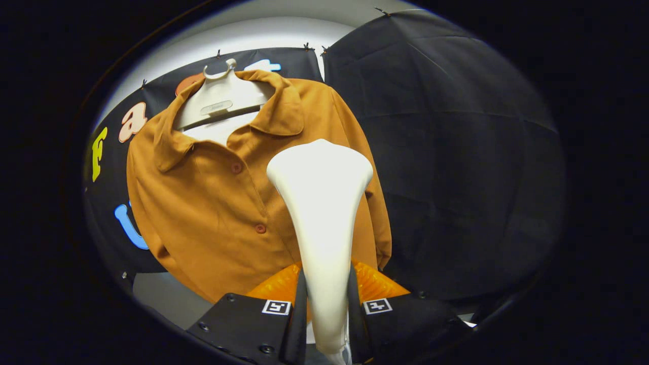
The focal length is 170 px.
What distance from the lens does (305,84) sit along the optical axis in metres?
0.229

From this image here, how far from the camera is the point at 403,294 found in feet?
0.241

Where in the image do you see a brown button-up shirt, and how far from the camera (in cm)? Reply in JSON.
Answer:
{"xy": [213, 203], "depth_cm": 18.2}

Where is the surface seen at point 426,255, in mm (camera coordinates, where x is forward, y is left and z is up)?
(591, -436, -341)

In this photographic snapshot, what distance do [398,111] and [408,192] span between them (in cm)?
39.7

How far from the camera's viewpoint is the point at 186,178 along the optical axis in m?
0.160

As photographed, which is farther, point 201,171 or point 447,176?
point 447,176

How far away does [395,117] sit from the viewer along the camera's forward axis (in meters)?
0.602

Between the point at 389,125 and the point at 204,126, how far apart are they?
683mm

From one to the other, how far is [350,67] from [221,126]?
3.011ft

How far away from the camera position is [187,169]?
0.158 m

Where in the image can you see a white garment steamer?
[322,203]

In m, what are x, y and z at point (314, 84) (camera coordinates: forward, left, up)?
(0.241, 0.025, 0.213)

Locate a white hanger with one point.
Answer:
(217, 104)

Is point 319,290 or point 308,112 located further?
point 308,112

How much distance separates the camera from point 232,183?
189mm

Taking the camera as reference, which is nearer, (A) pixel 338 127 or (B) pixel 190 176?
(B) pixel 190 176

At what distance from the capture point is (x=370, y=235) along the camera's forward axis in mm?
292

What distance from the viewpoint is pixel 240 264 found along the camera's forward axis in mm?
206

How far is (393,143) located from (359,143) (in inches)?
18.03
